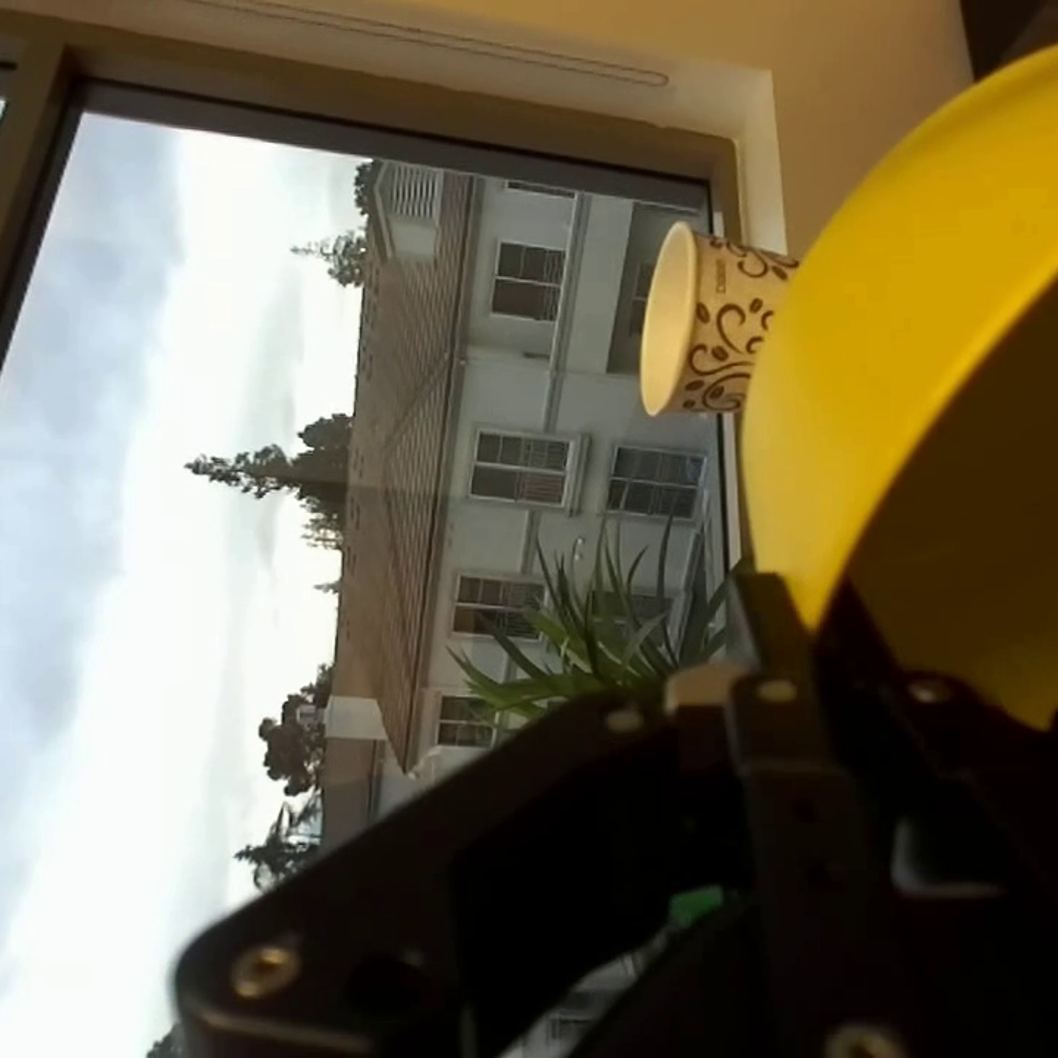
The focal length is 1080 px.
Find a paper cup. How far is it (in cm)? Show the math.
Pixel: (719, 284)
Edges: (679, 412), (733, 242)
Span in pixels = √((733 − 679)² + (412 − 242)²) = 178 px
Physical span ≈ 7.6 cm
Depth = focal length × physical span / span in pixels = 1080 × 7.6 / 178 = 46.1 cm
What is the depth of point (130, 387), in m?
1.380
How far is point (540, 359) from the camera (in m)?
1.563
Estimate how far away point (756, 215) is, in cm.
148.2
